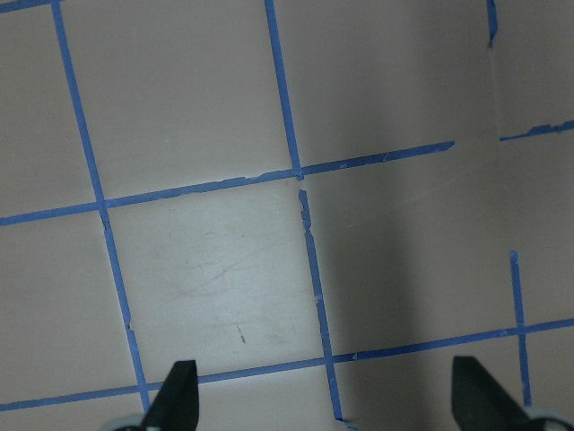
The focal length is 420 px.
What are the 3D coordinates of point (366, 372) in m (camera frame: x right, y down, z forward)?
(0.097, 0.197, 0.528)

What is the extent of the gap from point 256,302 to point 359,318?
0.130m

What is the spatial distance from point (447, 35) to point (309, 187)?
232mm

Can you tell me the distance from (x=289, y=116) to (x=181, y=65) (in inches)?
5.37

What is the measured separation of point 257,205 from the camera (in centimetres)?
50.0

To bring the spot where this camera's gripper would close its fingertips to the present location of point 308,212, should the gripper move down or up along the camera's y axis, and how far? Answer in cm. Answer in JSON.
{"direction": "up", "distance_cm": 6.3}

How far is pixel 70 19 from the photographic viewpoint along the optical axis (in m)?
0.473

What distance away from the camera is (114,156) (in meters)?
0.495

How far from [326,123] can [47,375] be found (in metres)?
0.476

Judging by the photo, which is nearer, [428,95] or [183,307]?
[428,95]

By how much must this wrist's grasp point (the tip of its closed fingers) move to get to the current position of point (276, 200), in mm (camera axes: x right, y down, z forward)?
(-28, -77, 339)

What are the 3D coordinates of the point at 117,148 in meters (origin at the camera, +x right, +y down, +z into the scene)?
(-0.203, -0.081, 0.493)

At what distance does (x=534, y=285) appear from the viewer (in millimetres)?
509

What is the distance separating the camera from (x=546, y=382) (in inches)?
20.72

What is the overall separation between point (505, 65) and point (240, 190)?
13.27 inches

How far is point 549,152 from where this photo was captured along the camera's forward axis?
48.7 cm

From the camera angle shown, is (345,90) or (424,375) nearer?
(345,90)

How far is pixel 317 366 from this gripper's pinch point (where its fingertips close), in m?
0.391

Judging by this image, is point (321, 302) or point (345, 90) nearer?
point (345, 90)

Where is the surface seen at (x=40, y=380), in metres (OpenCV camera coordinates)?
(-0.321, 0.211, 0.535)

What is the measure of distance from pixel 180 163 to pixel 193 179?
0.076 ft

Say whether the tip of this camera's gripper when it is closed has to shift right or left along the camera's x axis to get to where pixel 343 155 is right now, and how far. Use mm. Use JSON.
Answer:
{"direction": "right", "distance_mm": 51}

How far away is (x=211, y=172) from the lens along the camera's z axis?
49.6 cm

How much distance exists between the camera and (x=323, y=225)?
1.649ft

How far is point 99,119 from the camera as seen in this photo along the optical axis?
48.9 centimetres
